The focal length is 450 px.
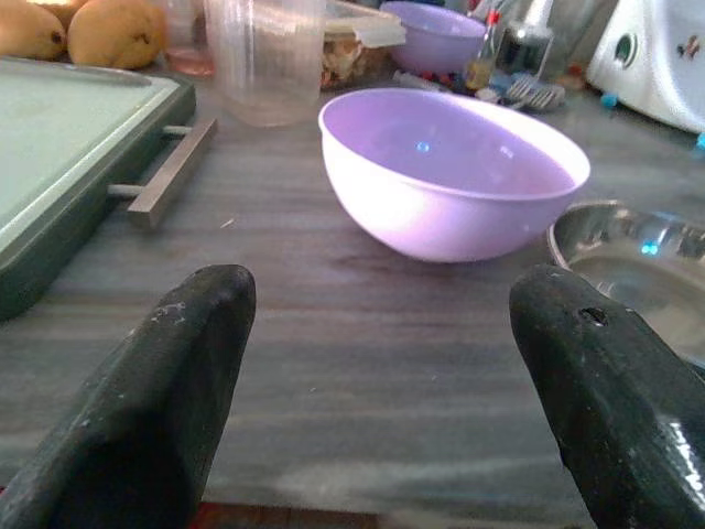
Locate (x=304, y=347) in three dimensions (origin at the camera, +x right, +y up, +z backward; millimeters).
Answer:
(-21, -35, -186)

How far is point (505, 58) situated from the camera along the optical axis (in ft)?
1.97

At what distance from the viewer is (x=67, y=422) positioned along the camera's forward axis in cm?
5.6

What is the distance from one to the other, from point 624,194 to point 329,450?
32.3 cm

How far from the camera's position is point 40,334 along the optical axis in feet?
0.57

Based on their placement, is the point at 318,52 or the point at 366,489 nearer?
the point at 366,489

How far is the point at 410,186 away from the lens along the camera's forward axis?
18.3 cm

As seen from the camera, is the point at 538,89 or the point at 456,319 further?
the point at 538,89

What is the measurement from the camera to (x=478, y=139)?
28.1 cm

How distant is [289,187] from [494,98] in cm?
31.8

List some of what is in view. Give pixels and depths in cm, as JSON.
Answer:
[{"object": "lilac bowl", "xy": [452, 170], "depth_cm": 28.2}]

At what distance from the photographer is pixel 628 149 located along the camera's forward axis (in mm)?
448

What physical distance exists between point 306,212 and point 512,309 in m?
0.19

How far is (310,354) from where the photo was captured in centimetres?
18.4

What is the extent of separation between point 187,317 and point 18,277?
5.99 inches

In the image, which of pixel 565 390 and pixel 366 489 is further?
pixel 366 489

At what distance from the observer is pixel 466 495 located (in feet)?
0.49

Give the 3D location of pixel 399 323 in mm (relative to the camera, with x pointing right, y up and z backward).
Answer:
(20, -27, -205)
